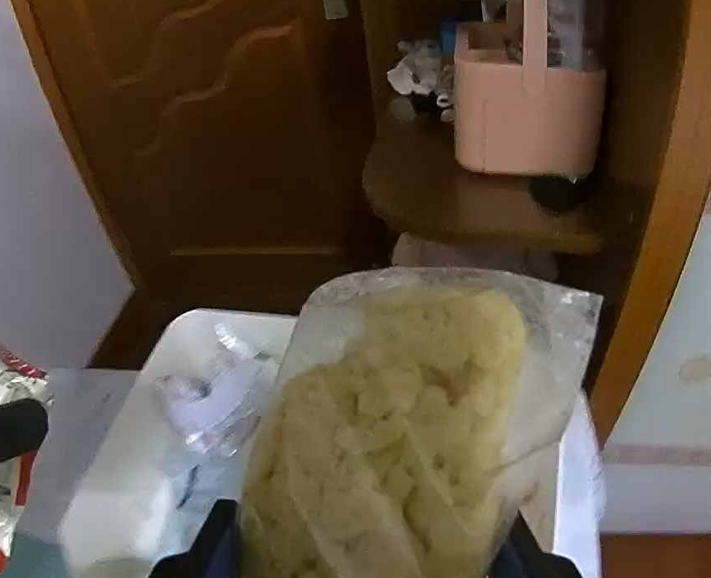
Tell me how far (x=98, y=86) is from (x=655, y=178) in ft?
4.079

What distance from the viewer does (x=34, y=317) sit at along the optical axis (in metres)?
1.150

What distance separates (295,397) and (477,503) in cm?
4.3

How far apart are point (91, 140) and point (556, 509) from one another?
1402 millimetres

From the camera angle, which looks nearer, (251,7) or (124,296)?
(251,7)

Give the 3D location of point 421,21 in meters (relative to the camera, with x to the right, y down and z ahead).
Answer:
(0.125, -0.532, 0.895)

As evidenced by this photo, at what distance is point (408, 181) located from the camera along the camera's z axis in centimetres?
61.6

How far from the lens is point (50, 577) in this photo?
32.9 cm

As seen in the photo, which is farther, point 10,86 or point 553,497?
point 10,86

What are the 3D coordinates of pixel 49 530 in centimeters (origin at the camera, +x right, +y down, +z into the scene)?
(-28.4, 20.6, 36.3)

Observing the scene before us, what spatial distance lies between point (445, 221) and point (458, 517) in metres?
0.481

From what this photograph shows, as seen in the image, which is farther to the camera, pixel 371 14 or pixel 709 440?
pixel 371 14

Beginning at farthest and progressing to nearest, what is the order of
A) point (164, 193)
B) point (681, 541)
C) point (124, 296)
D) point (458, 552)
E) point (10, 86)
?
point (124, 296) → point (164, 193) → point (10, 86) → point (681, 541) → point (458, 552)

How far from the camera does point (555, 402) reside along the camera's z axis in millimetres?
99

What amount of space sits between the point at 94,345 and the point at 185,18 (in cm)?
96.6

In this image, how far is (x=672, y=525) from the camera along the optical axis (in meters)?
0.819

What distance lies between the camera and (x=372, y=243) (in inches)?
52.47

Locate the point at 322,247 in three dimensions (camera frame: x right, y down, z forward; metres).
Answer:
(-0.089, -0.114, 1.371)

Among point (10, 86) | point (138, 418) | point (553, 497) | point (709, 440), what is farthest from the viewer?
point (10, 86)

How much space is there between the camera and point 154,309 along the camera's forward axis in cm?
159.8

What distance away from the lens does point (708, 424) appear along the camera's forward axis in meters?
0.592

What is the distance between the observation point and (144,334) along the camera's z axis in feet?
4.970

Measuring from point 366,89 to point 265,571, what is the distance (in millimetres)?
1069
